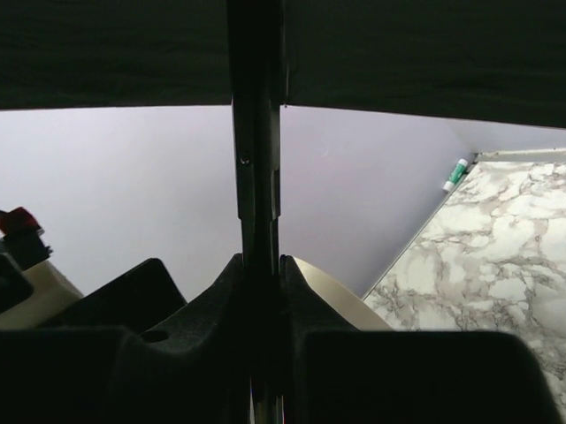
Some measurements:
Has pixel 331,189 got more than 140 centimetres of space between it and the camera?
no
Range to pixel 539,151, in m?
Pixel 539,151 sits about 0.705 metres away.
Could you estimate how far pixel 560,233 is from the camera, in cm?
It's about 55.4 centimetres away.
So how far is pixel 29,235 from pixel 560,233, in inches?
Around 25.3 inches.
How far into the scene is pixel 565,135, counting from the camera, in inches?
Close to 25.7 inches.
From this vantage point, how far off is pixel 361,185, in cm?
83.5 centimetres, roughly.
